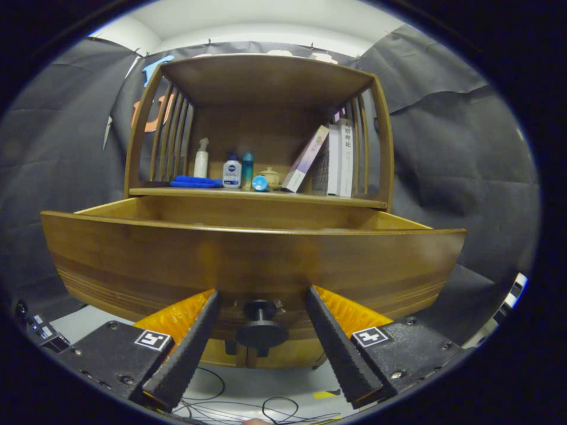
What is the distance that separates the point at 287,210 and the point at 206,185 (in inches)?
9.94

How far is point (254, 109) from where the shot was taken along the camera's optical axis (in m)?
0.61

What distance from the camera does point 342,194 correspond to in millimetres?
521

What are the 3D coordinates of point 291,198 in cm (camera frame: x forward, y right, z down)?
(32.9, 1.4, -2.9)

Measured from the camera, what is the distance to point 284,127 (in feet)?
2.10

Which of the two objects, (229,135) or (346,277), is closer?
(346,277)

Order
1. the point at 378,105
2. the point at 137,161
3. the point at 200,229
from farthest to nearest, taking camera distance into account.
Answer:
the point at 378,105 > the point at 137,161 > the point at 200,229

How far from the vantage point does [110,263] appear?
0.369ft

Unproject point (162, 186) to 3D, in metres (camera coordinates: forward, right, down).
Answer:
(0.427, -0.319, -0.083)

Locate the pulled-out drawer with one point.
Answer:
(251,262)

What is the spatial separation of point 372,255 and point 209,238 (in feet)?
0.43

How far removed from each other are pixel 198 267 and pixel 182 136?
57.8 cm

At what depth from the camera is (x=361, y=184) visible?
48.7cm

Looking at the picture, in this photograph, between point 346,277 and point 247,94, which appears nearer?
point 346,277

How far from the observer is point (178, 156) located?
0.52 metres

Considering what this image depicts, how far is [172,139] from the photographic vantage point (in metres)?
0.46

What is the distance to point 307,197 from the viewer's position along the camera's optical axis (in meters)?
0.34

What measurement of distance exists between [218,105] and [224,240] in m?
0.69
